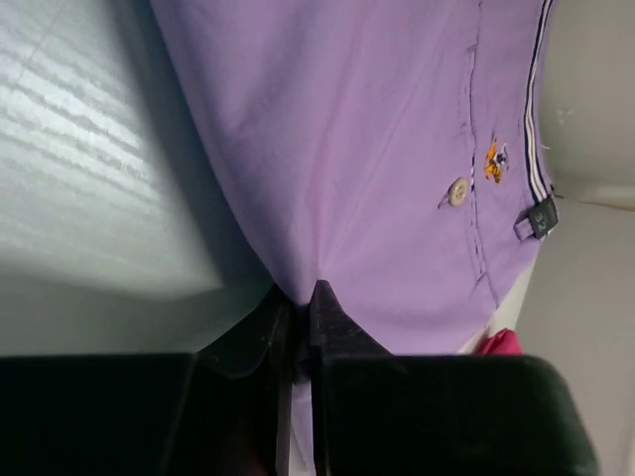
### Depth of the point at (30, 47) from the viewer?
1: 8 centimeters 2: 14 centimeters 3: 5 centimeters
1

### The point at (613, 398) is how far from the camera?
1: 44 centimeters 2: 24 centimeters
1

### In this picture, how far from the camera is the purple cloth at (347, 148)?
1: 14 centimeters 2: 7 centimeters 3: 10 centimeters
1

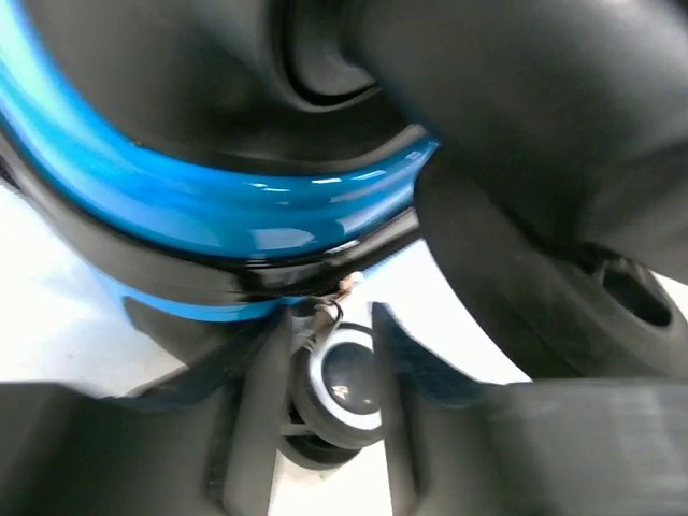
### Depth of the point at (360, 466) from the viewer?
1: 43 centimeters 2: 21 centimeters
2

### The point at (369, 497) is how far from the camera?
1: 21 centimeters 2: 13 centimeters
1

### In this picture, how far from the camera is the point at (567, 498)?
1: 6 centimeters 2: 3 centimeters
2

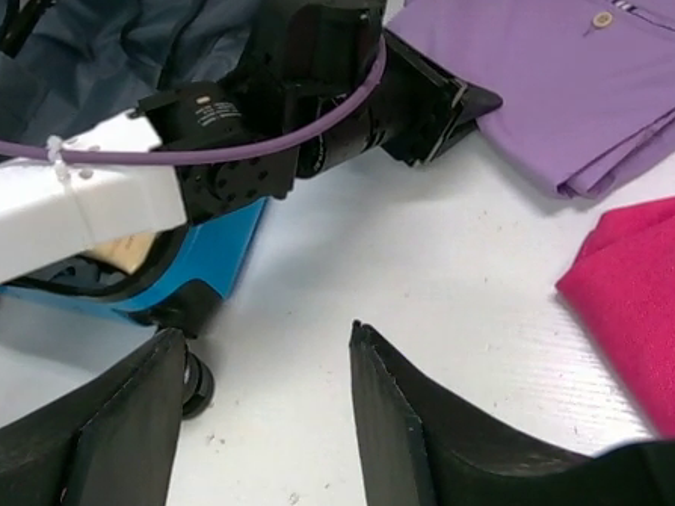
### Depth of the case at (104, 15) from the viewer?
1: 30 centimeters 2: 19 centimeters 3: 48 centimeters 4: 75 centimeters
4

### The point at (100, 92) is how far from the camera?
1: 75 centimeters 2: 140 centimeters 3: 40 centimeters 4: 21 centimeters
1

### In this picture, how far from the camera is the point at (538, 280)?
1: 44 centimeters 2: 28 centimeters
1

